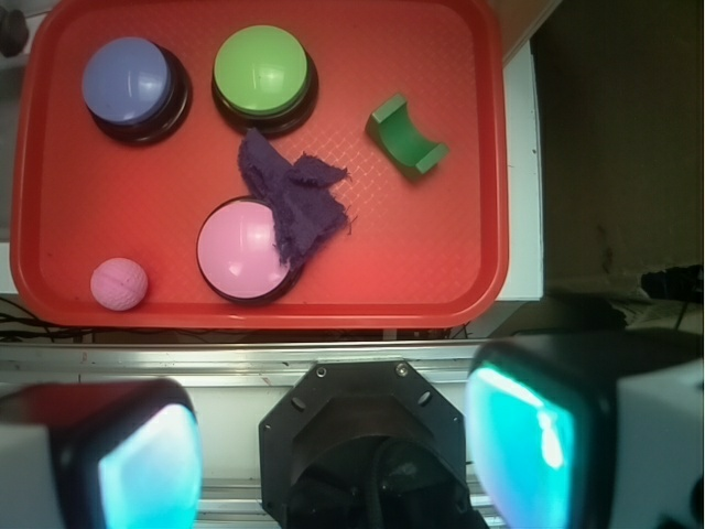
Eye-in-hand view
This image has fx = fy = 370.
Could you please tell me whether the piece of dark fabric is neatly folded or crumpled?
The fabric is crumpled, with frayed edges.
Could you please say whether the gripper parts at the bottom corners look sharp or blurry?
They look blurry.
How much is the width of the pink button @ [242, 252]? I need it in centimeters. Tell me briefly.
The pink button @ [242, 252] has a width of 5.9 cm.
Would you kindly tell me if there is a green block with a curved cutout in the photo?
Yes, there is.
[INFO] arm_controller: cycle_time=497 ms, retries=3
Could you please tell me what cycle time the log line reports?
The log line reports a cycle time of 497 ms.
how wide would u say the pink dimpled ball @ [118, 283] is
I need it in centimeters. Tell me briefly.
To grasp the pink dimpled ball @ [118, 283], the gripper must open about 4.1 cm.
